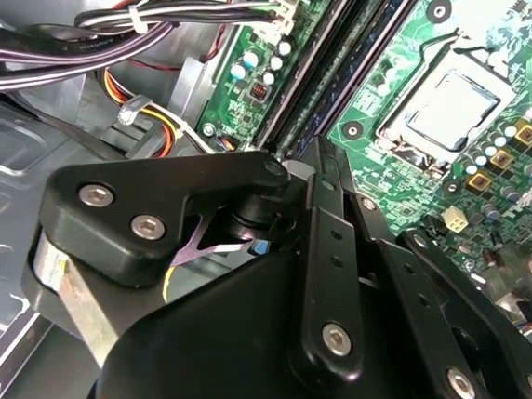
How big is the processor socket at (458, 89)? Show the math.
True size ~ 7.2 cm
Endpoints: (416, 165), (481, 48)
Apparent size = sqrt((481 - 416)**2 + (165 - 48)**2) = 134 px
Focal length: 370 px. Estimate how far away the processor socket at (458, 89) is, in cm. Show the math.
Depth = focal length * true size / apparent size = 370 * 7.2 / 134 = 19.9 cm
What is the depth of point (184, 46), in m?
0.211
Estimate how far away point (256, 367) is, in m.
0.061
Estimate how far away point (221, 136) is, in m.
0.223
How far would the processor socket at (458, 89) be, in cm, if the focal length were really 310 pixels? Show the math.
Depth = focal length * true size / apparent size = 310 * 7.2 / 134 = 16.7 cm
